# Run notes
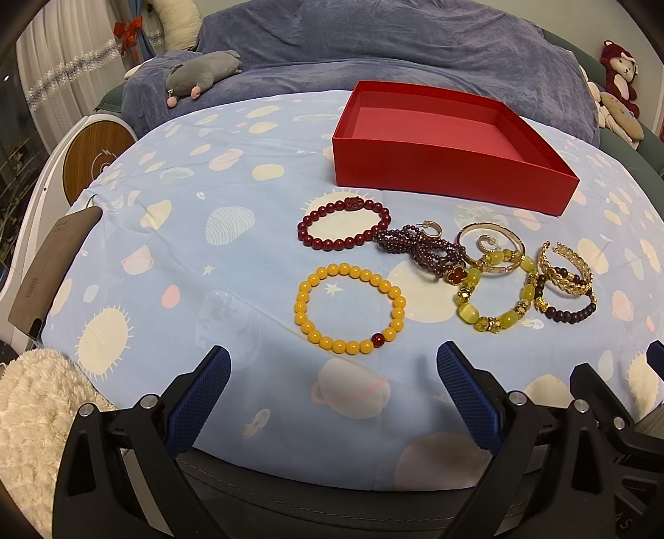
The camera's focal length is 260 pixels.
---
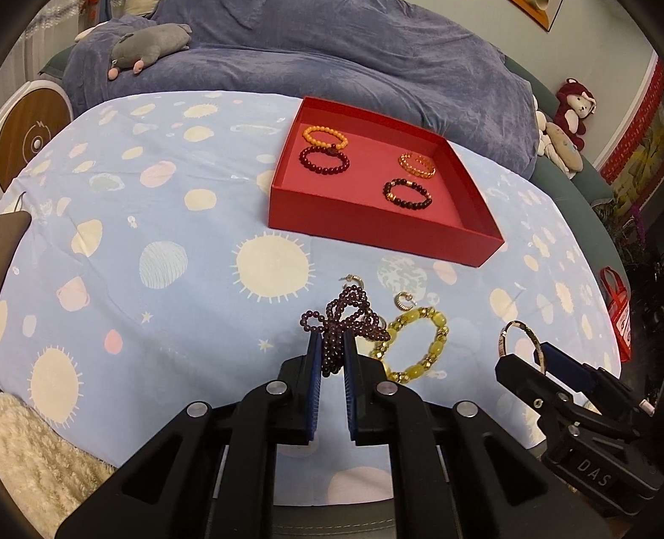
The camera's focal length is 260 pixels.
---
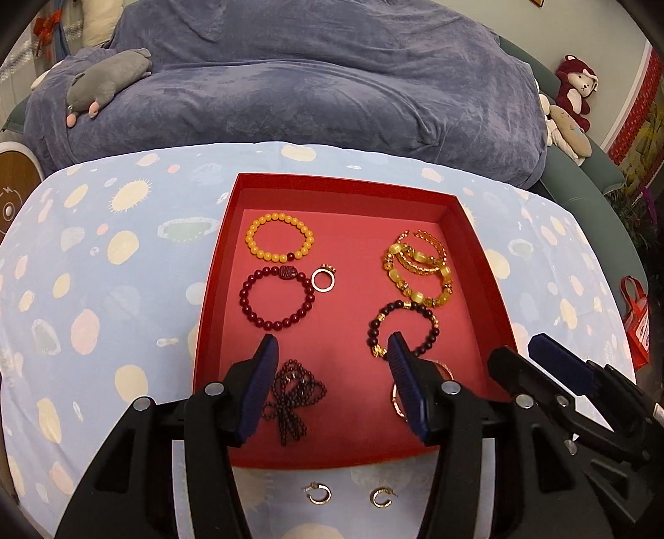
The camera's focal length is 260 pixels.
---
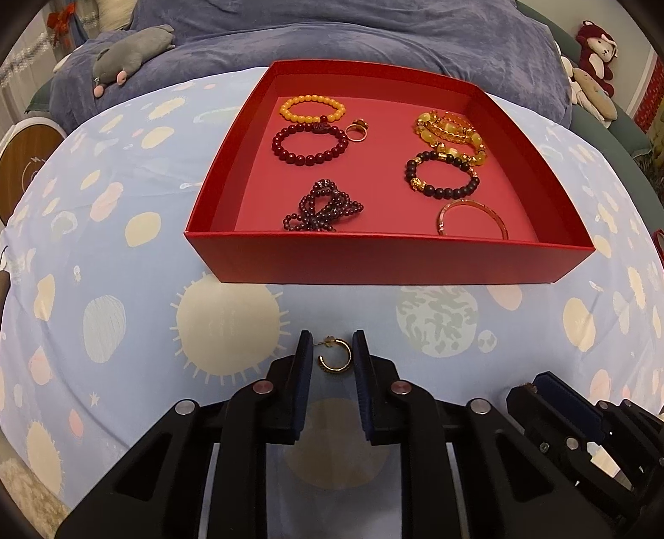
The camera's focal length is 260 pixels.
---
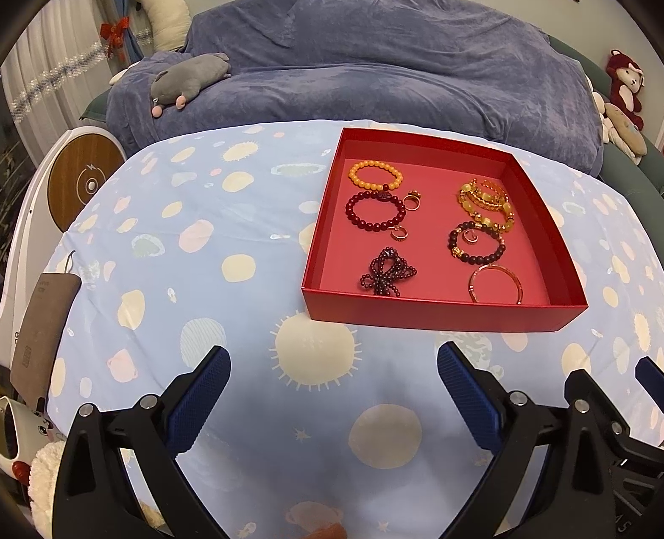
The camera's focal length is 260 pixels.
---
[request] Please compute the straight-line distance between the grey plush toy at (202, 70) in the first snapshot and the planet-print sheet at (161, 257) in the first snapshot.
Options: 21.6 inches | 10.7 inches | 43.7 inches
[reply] 43.7 inches
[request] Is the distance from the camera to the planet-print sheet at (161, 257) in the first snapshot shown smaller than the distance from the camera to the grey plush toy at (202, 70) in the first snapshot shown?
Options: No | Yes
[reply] Yes
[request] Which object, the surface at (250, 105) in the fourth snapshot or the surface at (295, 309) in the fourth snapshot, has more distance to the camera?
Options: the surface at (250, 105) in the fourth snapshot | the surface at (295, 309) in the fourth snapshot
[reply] the surface at (250, 105) in the fourth snapshot
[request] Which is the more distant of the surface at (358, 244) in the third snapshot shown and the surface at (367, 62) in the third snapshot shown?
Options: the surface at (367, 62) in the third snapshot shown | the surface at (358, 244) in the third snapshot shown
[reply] the surface at (367, 62) in the third snapshot shown
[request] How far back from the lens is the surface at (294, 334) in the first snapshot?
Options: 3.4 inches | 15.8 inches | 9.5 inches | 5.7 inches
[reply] 5.7 inches
